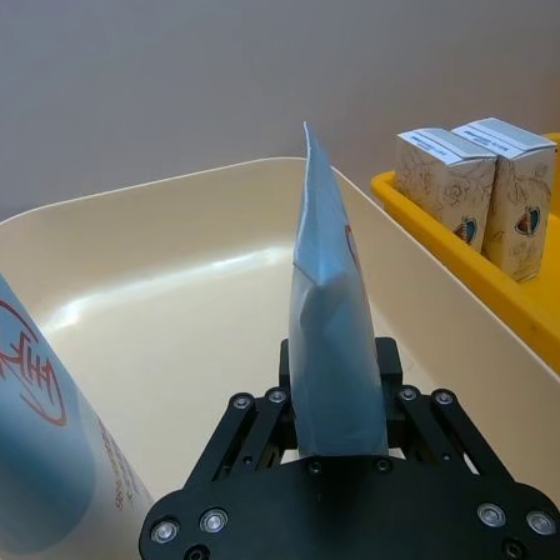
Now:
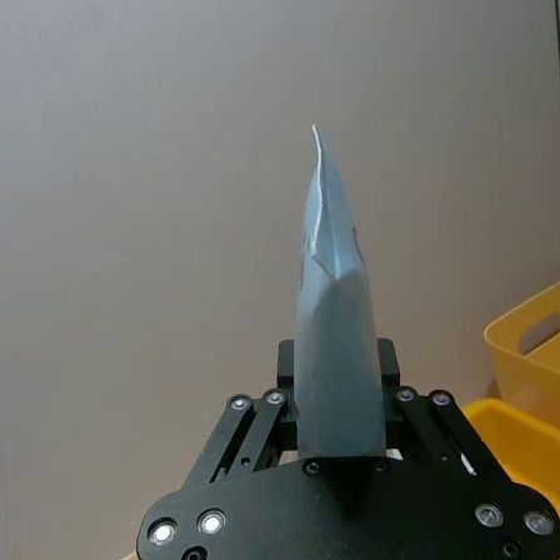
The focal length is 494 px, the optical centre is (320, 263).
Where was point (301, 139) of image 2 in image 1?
out of view
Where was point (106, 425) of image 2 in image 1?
[130, 15]
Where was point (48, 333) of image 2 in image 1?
out of view
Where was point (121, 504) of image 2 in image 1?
[138, 121]
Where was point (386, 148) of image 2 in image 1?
out of view
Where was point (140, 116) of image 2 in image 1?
out of view
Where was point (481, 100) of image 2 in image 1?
out of view
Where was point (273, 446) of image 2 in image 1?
on the gripper
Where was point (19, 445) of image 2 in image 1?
[30, 0]
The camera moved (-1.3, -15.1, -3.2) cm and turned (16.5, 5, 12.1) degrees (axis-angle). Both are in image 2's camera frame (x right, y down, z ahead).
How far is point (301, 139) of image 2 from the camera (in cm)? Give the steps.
In image 1: out of view, so can't triangulate
Estimated depth ≈ 38.6 cm
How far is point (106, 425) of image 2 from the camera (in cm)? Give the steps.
In image 1: (130, 15)
Lens distortion: small
Corrected for the turn = (130, 15) rotated by (-16.5, -5, -12.1) degrees = (65, 213)
Shift in y = 213 - 425 = -212 px
Pixels from centre = 213 - 263 = -50 px
Depth = (focal length * move down - pixels from centre * move ahead) / shift = (494 * (-15.1) - (-50) * (-3.2)) / (-212) = (-7459.4 - 160) / (-212) = -7619.4 / (-212) = 35.9 cm
